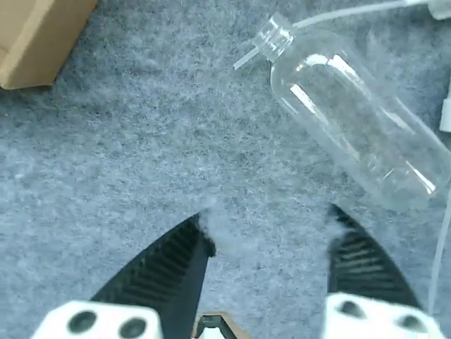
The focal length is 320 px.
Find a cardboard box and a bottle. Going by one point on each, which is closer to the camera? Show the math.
Cardboard box: at (39, 30), depth ≈ 14.0 cm
Bottle: at (323, 84), depth ≈ 17.4 cm
Comparison: 14.0 < 17.4
Closer to the camera: cardboard box
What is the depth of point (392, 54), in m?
0.170
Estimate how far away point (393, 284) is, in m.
0.084
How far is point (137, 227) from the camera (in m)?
0.198
